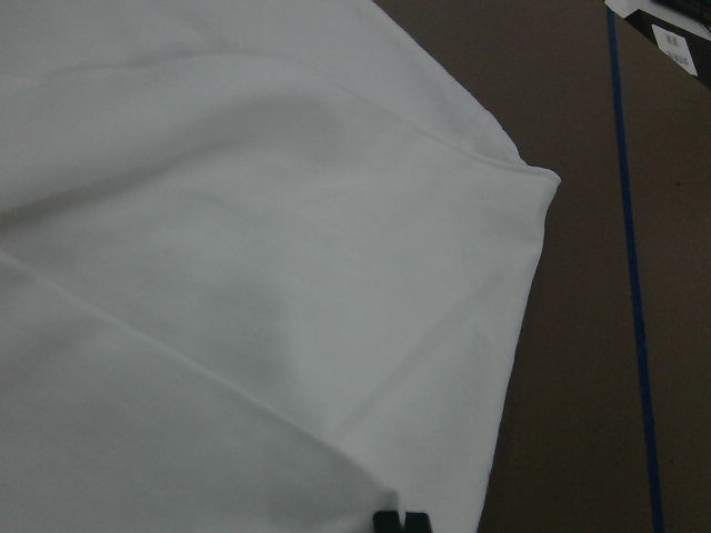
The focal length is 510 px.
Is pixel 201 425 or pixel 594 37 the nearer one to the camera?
pixel 201 425

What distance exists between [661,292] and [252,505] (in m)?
0.306

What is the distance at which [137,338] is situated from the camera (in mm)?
158

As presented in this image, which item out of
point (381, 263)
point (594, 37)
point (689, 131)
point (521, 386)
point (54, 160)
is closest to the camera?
point (54, 160)

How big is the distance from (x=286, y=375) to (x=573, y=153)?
0.244 m

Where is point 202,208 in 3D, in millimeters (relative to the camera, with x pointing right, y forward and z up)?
(-55, 183, 20)

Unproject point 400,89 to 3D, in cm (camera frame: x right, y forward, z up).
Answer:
(2.1, 25.2, 8.6)

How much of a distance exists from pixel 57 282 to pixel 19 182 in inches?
1.21

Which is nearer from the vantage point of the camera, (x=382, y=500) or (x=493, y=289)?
(x=382, y=500)

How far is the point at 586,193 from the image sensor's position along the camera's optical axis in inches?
12.74

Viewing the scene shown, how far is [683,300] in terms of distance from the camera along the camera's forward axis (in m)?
0.358

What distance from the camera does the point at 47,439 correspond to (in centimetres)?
14.0

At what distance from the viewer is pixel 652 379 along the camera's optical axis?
0.313m

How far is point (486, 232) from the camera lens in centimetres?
25.0

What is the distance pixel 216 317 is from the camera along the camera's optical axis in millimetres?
176

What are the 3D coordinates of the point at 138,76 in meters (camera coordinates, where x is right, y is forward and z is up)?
(-0.075, 0.176, 0.065)

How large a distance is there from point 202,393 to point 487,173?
0.575ft

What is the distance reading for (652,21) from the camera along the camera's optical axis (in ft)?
1.805

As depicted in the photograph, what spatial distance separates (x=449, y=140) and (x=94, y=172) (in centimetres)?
16.7

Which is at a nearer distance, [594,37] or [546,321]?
[546,321]

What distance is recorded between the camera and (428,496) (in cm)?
18.4

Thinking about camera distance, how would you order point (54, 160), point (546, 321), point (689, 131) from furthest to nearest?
point (689, 131) > point (546, 321) > point (54, 160)

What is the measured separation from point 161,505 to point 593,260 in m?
0.267
